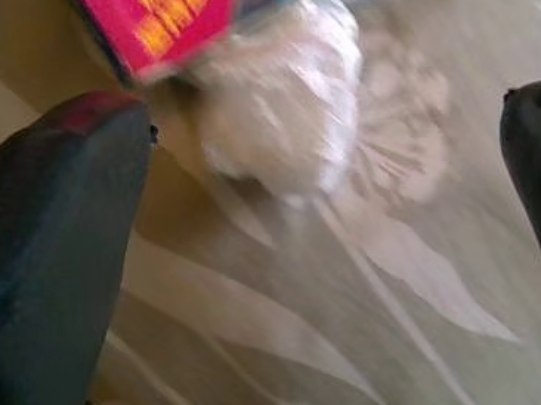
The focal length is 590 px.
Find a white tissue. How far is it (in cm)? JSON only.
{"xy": [278, 124], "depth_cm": 13.4}
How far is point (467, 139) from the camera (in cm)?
16.9
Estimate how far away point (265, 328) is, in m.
0.159
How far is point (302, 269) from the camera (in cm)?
15.9
